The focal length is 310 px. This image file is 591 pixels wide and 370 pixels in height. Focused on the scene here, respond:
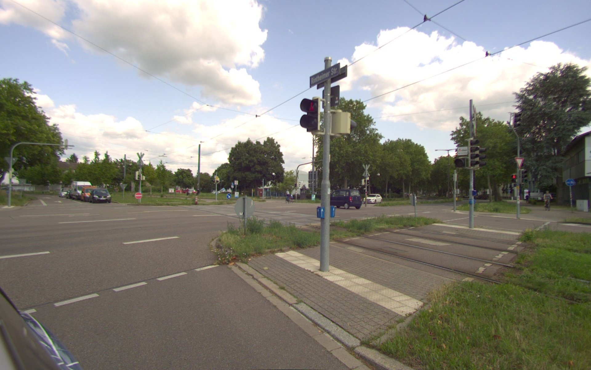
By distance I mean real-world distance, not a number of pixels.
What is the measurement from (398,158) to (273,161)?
96.6ft

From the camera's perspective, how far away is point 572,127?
3628 cm

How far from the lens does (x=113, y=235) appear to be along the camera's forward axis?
925 cm

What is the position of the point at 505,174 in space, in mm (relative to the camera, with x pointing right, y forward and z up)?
(34133, 48908, 1390)

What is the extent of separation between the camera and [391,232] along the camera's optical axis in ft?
36.8

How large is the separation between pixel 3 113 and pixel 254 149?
37.6 m

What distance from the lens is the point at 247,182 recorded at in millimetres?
72546

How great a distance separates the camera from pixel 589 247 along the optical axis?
7.93m

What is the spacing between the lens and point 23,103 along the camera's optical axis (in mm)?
34234

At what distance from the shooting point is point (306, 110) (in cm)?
514

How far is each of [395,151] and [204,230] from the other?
234 ft

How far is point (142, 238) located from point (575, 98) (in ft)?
163

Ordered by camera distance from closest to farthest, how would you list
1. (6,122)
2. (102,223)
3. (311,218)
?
(102,223) → (311,218) → (6,122)

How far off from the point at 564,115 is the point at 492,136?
7603 mm

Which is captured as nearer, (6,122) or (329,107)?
(329,107)

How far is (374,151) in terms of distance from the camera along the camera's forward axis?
54.0 meters

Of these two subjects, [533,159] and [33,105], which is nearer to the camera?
[33,105]

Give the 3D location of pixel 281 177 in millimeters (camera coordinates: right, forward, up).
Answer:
(-2140, 67808, 1391)

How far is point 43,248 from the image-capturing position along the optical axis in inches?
294

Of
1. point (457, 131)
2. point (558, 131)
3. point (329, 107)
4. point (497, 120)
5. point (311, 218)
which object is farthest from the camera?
point (497, 120)

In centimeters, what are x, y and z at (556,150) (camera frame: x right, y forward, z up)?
(3592, 4154, 433)

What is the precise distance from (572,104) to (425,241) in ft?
140

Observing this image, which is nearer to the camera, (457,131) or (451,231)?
(451,231)
